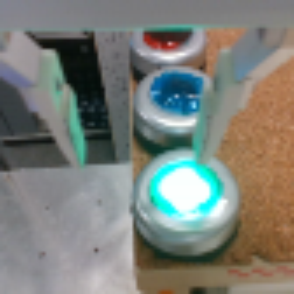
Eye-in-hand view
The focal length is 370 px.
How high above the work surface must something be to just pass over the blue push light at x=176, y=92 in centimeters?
4.5
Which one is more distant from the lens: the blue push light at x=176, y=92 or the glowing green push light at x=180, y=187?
blue push light
